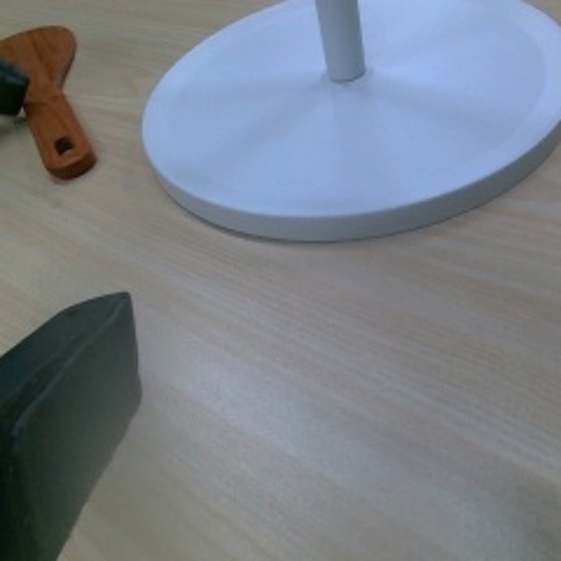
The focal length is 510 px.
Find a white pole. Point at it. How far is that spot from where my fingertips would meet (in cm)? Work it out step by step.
Where the fingertips would meet: at (361, 309), depth: about 11.2 cm
White pole: at (344, 71), depth: about 23.9 cm
Forward = object depth - fingertip depth = 23.9 - 11.2 = 12.7 cm
Right of the fingertips: about 0.2 cm
Down from the fingertips: about -10.5 cm
Distance = sqrt(forward^2 + right^2 + down^2) = sqrt(12.7^2 + 0.2^2 + (-10.5)^2) = 16.5 cm
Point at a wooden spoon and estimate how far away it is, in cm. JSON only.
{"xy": [38, 50], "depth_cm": 35.3}
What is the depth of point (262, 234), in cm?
19.6
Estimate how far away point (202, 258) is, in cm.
19.8
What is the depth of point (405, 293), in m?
0.170
